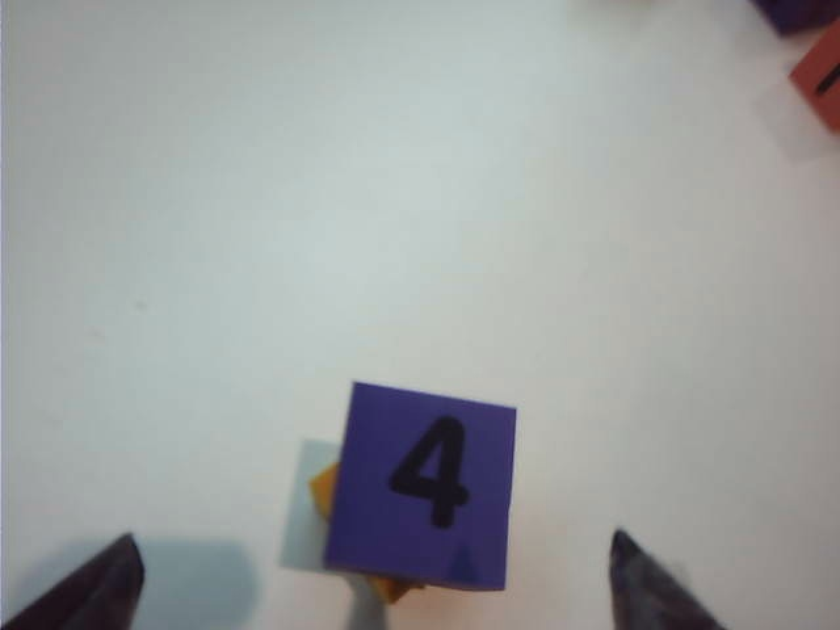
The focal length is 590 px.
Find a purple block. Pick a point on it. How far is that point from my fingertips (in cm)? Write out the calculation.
Where the fingertips would meet: pixel (372, 555), depth: about 9.5 cm
Purple block: pixel (424, 486), depth: about 16.9 cm
Ahead = object depth - fingertip depth = 16.9 - 9.5 = 7.4 cm
Right of the fingertips: about 0.7 cm
Down from the fingertips: about 1.0 cm
Straight-line distance = sqrt(ahead^2 + right^2 + down^2) = sqrt(7.4^2 + 0.7^2 + 1.0^2) = 7.5 cm
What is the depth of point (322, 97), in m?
0.344
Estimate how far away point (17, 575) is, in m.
0.232
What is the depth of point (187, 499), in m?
0.252
